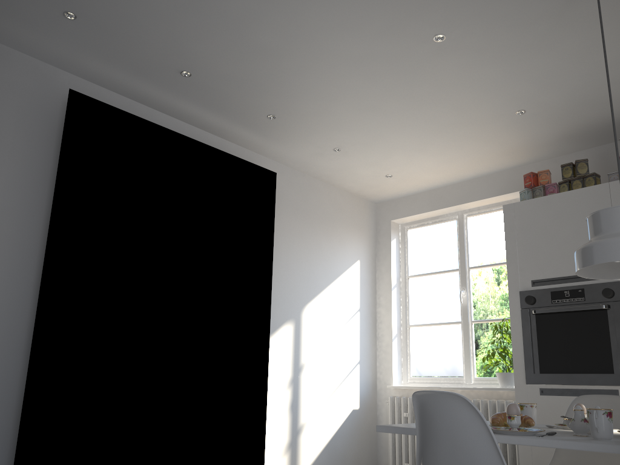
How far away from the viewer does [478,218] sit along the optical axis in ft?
40.1

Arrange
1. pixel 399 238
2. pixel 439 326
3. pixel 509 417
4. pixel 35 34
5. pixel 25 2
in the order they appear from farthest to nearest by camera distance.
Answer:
pixel 399 238
pixel 439 326
pixel 35 34
pixel 25 2
pixel 509 417

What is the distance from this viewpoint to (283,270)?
4227 mm

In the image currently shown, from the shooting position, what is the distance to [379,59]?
297 centimetres

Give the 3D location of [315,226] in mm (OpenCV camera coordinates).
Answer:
(44, -228, 4584)

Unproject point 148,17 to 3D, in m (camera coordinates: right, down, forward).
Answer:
(-0.81, -1.18, 2.68)

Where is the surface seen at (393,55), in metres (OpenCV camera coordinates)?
(0.46, -1.08, 2.93)

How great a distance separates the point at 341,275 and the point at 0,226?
8.99 ft

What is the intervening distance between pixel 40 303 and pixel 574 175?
10.9 feet

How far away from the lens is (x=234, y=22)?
106 inches

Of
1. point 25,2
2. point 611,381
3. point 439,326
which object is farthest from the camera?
point 439,326

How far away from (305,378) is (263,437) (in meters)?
0.74

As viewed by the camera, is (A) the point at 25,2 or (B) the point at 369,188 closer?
(A) the point at 25,2

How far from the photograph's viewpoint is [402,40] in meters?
2.80

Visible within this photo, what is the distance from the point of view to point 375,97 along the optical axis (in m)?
3.36

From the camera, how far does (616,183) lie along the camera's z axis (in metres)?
3.33

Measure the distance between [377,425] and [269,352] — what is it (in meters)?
1.95

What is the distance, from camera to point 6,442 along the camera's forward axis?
2652mm

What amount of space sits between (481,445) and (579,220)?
2.34 metres

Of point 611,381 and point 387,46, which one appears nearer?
point 387,46

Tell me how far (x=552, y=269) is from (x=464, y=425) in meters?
2.20

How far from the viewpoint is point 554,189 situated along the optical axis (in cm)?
367

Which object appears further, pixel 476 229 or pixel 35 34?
pixel 476 229
